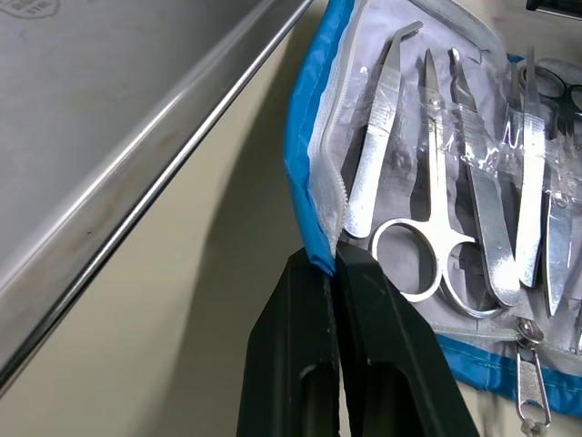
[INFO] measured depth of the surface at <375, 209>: 11.9 cm.
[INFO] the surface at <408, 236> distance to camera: 11.9 cm.
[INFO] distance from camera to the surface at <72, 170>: 10.6 cm.
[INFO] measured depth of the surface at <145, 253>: 9.7 cm.
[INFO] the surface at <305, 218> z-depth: 8.2 cm.
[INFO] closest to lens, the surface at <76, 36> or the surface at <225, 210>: The surface at <225, 210>.
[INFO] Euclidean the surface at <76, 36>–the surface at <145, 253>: 10.2 cm.
